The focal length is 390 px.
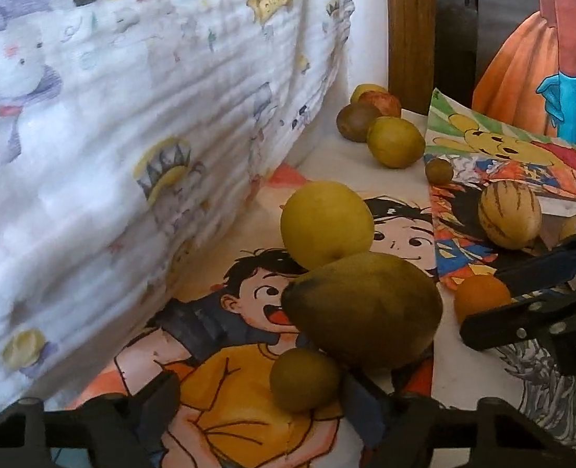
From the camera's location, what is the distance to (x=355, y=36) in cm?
58.1

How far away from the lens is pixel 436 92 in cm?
59.3

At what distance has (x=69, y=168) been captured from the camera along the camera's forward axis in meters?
0.10

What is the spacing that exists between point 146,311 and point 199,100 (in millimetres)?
91

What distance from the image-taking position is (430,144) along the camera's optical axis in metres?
0.49

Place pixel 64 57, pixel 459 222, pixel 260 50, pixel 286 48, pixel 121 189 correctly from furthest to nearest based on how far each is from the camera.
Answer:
pixel 459 222, pixel 286 48, pixel 260 50, pixel 121 189, pixel 64 57

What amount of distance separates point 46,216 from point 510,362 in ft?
0.68

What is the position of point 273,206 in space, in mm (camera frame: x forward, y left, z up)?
(299, 11, 21)

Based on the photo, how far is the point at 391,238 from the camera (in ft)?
0.91

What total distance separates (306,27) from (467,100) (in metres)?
0.61

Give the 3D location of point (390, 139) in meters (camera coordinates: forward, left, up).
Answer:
(0.383, -0.105, 0.099)

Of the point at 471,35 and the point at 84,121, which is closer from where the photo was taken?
the point at 84,121

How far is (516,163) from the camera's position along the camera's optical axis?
393mm

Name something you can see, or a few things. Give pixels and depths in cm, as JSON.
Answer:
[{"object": "large green-brown mango", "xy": [364, 311], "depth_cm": 14.1}, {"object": "yellow round fruit", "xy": [326, 227], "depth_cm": 21.1}, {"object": "small green fruit", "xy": [304, 379], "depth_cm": 14.3}]

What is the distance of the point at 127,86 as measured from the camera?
0.368ft

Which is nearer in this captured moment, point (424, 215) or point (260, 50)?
point (260, 50)

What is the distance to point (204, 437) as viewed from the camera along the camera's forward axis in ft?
0.45

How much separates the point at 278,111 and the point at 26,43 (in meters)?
0.19
